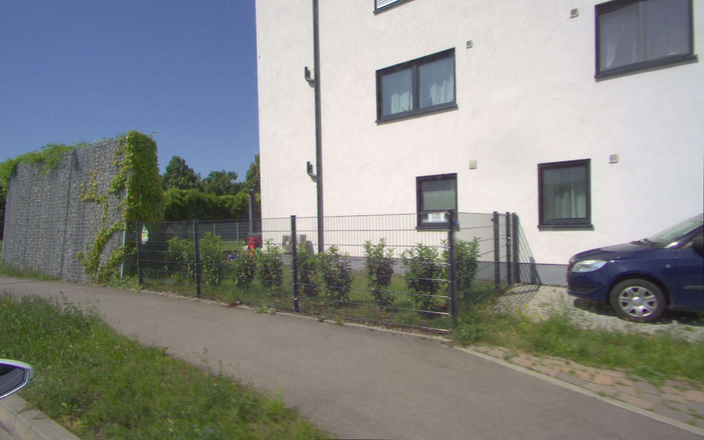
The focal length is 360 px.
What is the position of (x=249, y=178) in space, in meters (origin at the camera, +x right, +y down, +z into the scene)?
(-18.35, -8.25, 64.05)

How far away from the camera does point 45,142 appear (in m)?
11.6

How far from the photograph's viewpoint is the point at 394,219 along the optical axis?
375 inches

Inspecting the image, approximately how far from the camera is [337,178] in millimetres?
10568

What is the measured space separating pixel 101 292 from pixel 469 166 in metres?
8.58

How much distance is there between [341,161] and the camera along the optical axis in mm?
10447

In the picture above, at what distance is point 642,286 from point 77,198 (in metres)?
13.1

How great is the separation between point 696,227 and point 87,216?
1337cm

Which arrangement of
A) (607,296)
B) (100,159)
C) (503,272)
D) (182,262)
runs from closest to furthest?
(607,296)
(503,272)
(182,262)
(100,159)

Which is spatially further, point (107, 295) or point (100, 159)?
point (100, 159)

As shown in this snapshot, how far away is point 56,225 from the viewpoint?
11012 mm

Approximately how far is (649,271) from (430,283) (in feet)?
9.18

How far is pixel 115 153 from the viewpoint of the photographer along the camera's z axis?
30.6 feet

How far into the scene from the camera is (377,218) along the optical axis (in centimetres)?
984

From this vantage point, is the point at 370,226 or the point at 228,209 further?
the point at 228,209

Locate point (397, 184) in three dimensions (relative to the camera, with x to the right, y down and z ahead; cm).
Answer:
(118, -108, 949)

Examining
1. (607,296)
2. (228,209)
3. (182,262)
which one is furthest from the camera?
(228,209)

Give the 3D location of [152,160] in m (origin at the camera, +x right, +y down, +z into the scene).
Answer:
(-5.19, -1.67, 9.34)

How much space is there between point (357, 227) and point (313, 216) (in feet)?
5.41

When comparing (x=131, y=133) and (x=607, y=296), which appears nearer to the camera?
(x=607, y=296)

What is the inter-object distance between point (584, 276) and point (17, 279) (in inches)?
546

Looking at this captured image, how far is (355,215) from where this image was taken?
33.6ft

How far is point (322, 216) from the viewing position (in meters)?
10.9
